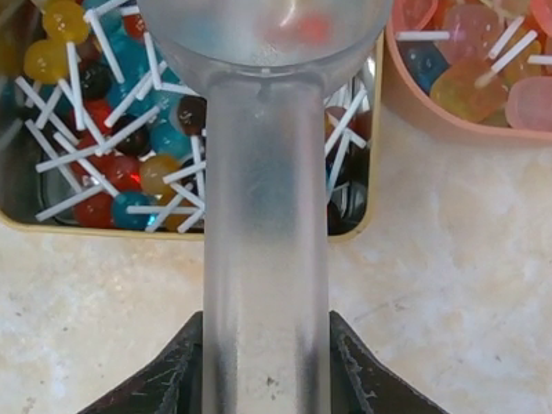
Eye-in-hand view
1. Out of pixel [374, 191] and pixel [262, 51], which one is the farther away?
1: pixel [374, 191]
2: pixel [262, 51]
1
2. Distance between pixel [374, 191] and pixel [75, 54] please
1: 10.8 cm
2: 16.0 cm
1
3. How far does the camera sit from pixel [75, 54]?
1: 11.4 cm
2: 35.0 cm
3: 20.0 cm
3
4. how far away is pixel [485, 296] from the camera in this shot
1: 23.2 cm
2: 12.1 cm
3: 6.3 cm
1
